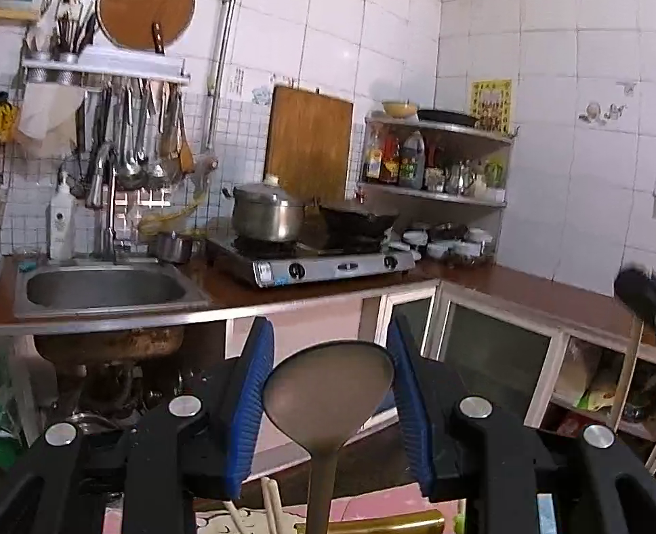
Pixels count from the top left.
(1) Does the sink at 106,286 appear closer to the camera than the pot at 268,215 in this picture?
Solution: Yes.
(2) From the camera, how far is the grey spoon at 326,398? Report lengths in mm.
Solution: 105
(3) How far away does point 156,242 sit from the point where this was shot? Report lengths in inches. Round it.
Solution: 55
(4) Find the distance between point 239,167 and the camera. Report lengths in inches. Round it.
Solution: 63
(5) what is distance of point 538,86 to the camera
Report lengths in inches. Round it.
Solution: 69
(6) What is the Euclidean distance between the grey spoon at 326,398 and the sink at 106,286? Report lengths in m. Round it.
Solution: 1.13
